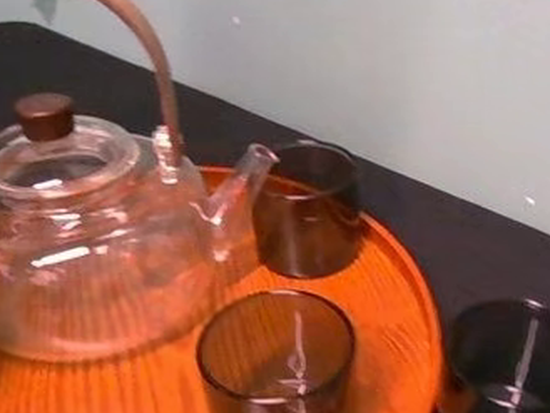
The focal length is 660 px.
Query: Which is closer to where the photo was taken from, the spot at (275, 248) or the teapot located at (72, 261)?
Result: the teapot located at (72, 261)
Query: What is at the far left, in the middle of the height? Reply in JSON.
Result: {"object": "clear glass teapot"}
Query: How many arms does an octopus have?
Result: An octopus has eight arms.
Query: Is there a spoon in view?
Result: No, there isn't.
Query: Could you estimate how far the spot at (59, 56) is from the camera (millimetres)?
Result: approximately 795 mm
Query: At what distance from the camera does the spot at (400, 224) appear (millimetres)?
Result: approximately 449 mm
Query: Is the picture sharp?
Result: No, it looks rather soft and grainy.
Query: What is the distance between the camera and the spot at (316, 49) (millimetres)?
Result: approximately 538 mm
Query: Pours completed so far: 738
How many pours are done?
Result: So far, 738 pours have been completed.
